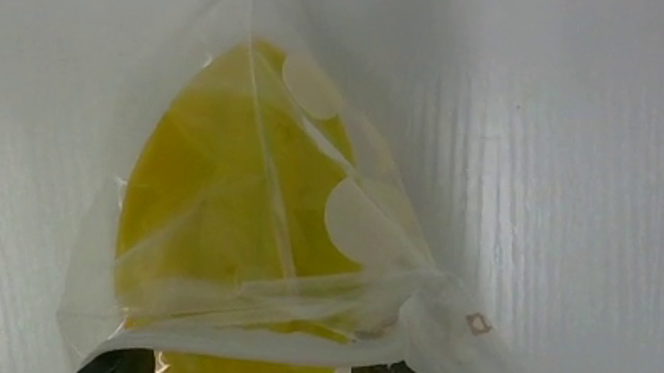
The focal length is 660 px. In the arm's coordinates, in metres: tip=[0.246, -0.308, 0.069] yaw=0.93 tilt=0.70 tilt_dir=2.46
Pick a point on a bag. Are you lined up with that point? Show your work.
Bag: pixel (255, 250)
Spot straight below the gripper: (250, 351)
Gap right in the image ≈ 0.001 m
Gap up in the image ≈ 0.022 m
Image right, in the arm's axes = (cos(yaw), sin(yaw)) = (cos(0.93), sin(0.93)) = (0.598, 0.802)
Image up, in the arm's axes = (-sin(yaw), cos(yaw)) = (-0.802, 0.598)
Move = gap right * image right + gap up * image up = 0.001 * (0.598, 0.802) + 0.022 * (-0.802, 0.598) = (-0.017, 0.014) m
Goal = tip + move = (0.246, -0.308) + (-0.017, 0.014) = (0.229, -0.294) m
Distance to move = sqrt((-0.017)^2 + 0.014^2) = 0.022 m
Lined up (within 0.02 m)? 0.022 >= 0.02, so no
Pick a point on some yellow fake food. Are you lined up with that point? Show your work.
Yellow fake food: pixel (234, 174)
Spot straight below the gripper: (250, 351)
Gap right in the image ≈ -0.003 m
Gap up in the image ≈ 0.039 m
Image right, in the arm's axes = (cos(yaw), sin(yaw)) = (cos(0.93), sin(0.93)) = (0.598, 0.802)
Image up, in the arm's axes = (-sin(yaw), cos(yaw)) = (-0.802, 0.598)
Move = gap right * image right + gap up * image up = -0.003 * (0.598, 0.802) + 0.039 * (-0.802, 0.598) = (-0.033, 0.021) m
Goal = tip + move = (0.246, -0.308) + (-0.033, 0.021) = (0.213, -0.287) m
Distance to move = sqrt((-0.033)^2 + 0.021^2) = 0.039 m
Lined up (within 0.02 m)? 0.039 >= 0.02, so no
